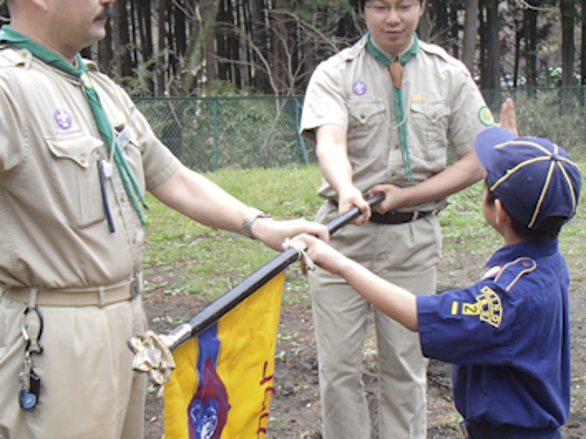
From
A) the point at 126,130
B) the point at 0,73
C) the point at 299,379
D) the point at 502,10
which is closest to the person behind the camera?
the point at 0,73

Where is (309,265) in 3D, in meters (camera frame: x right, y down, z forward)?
(0.05, 0.15, 2.56)

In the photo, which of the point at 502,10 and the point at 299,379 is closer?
the point at 299,379

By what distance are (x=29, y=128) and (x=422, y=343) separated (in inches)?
48.3

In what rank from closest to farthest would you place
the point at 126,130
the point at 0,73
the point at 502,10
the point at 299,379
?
the point at 0,73 < the point at 126,130 < the point at 299,379 < the point at 502,10

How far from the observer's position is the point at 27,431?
2.08 metres

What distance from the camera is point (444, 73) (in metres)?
3.59

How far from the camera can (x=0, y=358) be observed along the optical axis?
2092 millimetres

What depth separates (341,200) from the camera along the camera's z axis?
319cm

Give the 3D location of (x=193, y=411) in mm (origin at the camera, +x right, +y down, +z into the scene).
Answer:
(-268, 515, 2096)

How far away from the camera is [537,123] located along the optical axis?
19.1 meters

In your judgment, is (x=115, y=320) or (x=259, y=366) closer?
(x=115, y=320)

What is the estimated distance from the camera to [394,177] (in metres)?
3.50

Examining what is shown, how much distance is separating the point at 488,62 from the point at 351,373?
3007cm

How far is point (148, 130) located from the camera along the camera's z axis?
8.30 ft

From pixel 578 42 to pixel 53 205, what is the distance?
49.8m

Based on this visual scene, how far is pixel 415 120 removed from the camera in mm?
3513

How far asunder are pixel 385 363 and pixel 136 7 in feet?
94.1

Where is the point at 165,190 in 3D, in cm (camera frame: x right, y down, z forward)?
(-45, -10, 271)

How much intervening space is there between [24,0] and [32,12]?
0.12 ft

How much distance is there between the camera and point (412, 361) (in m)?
3.51

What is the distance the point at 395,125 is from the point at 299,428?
174 centimetres

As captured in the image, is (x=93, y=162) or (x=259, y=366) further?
(x=259, y=366)
